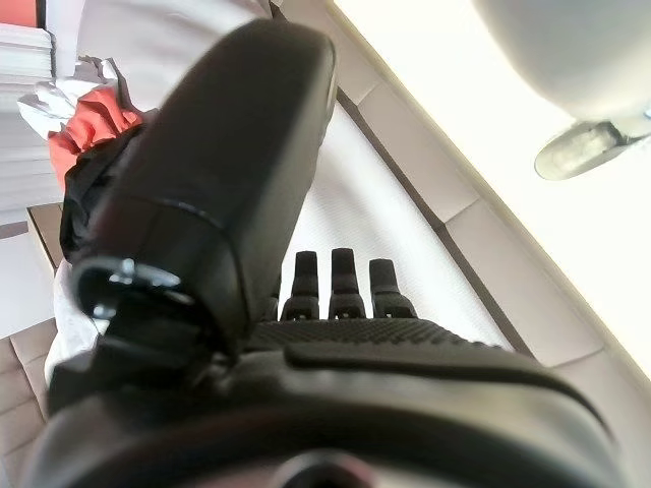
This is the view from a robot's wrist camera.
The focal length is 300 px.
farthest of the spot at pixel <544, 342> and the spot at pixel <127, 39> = the spot at pixel <127, 39>
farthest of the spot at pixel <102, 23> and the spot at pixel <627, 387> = the spot at pixel <102, 23>
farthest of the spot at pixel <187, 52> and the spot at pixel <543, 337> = the spot at pixel <187, 52>
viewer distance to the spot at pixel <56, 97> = 445 mm
